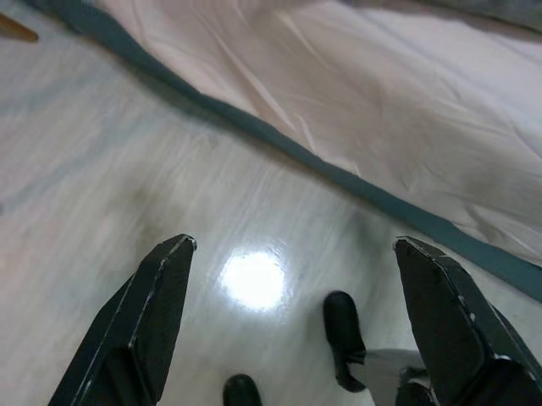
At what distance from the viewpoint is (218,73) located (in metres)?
0.38

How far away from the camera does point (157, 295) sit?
0.259 ft

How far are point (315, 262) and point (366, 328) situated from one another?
17.7 centimetres

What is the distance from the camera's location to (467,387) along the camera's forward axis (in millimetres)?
72

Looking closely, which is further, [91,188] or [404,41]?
[91,188]

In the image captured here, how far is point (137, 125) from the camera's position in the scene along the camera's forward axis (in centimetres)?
68.1

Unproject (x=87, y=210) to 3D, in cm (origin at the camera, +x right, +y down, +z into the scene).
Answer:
(-35.4, 1.7, 65.3)

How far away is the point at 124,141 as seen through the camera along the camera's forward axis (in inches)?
26.61

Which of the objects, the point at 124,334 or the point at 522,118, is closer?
the point at 124,334

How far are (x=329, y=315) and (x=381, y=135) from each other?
0.44m

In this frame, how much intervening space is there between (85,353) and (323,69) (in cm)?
29.7

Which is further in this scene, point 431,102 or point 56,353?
point 56,353

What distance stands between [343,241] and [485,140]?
0.46 metres

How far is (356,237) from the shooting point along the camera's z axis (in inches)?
28.99

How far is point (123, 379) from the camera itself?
0.07m

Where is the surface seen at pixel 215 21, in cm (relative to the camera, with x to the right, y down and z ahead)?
(-5.4, -16.8, 32.1)

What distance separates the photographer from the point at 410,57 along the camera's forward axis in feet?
0.91
